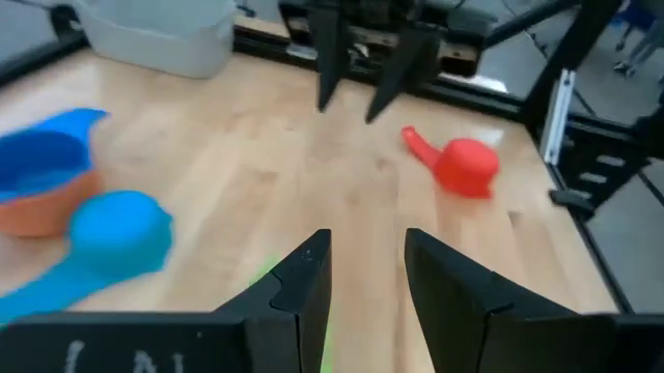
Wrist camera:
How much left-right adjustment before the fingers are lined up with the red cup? right 14.3 centimeters
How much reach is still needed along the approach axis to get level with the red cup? approx. 29.0 centimeters
